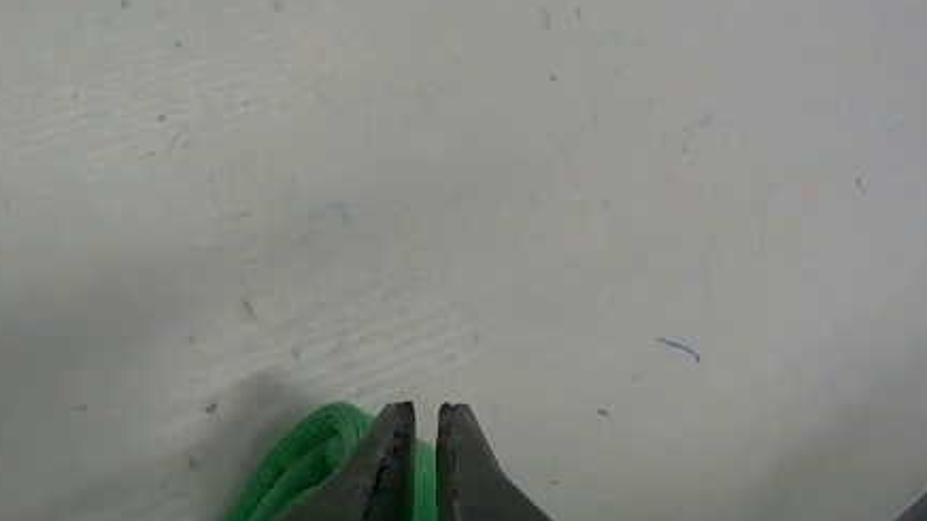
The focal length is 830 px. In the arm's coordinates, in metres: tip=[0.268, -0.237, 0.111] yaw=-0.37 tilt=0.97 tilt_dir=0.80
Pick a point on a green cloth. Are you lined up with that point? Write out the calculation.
Green cloth: at (313, 449)
Going straight down, the gripper lands at: (263, 364)
Gap right in the picture ≈ 0.011 m
Gap up in the picture ≈ -0.024 m
Picture right, in the arm's axes = (cos(yaw), sin(yaw)) = (cos(-0.37), sin(-0.37)) = (0.932, -0.362)
Picture up, in the arm's axes = (-sin(yaw), cos(yaw)) = (0.362, 0.932)
Move = gap right × picture right + gap up × picture up = 0.011 × (0.932, -0.362) + (-0.024) × (0.362, 0.932) = (0.002, -0.026) m
New position = tip + move = (0.268, -0.237) + (0.002, -0.026) = (0.270, -0.263) m
Length of the move = √(0.002² + (-0.026)²) = 0.026 m
Lined up (within 0.02 m)? 0.026 ≥ 0.02, so no
